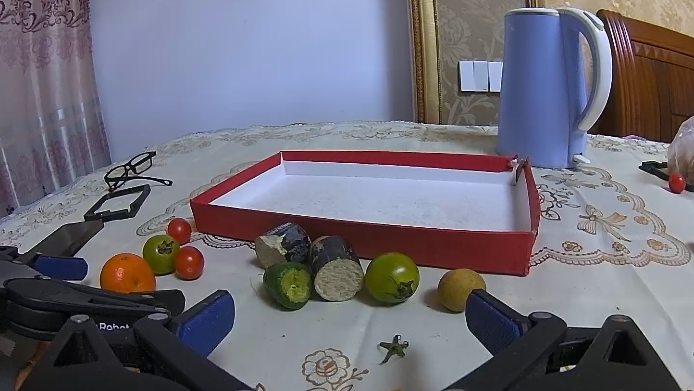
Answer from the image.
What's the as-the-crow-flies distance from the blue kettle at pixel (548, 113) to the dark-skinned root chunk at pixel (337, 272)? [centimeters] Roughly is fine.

They're about 40 cm apart.

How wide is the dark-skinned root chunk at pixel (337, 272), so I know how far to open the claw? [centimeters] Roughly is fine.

Somewhere near 3 cm.

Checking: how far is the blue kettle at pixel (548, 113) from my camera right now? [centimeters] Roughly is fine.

Approximately 44 cm.

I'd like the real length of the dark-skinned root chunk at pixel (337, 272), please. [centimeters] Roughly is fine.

close to 5 cm

